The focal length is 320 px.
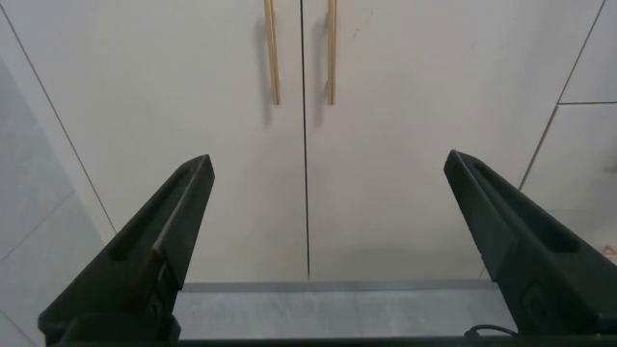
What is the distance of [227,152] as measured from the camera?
540 mm

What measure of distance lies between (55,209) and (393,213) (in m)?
0.62

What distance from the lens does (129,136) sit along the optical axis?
1.704ft

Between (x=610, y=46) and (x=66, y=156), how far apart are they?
896 millimetres

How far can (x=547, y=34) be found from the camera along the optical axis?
1.439 ft

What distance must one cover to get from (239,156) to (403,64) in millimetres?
305

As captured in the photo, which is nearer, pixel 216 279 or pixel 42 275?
pixel 42 275

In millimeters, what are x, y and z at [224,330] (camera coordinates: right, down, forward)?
(-210, 371, 744)

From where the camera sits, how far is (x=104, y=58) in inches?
17.61

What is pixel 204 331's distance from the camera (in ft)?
2.43

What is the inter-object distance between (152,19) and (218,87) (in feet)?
0.40

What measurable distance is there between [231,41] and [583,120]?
1.925 ft

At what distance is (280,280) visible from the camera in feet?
2.44

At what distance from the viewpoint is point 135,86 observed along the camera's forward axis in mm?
471

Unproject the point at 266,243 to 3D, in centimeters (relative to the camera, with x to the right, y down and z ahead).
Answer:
(-9.5, 14.3, 67.0)

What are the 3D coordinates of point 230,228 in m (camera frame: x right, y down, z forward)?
(-0.166, 0.108, 0.644)

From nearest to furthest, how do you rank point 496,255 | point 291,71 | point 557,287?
1. point 557,287
2. point 496,255
3. point 291,71

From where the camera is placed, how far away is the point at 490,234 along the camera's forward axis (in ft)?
0.32

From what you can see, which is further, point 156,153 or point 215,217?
point 215,217

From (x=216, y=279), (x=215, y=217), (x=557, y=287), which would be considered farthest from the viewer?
(x=216, y=279)

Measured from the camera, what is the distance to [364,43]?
1.453ft

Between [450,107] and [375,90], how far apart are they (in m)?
0.13

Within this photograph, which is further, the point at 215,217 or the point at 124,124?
the point at 215,217
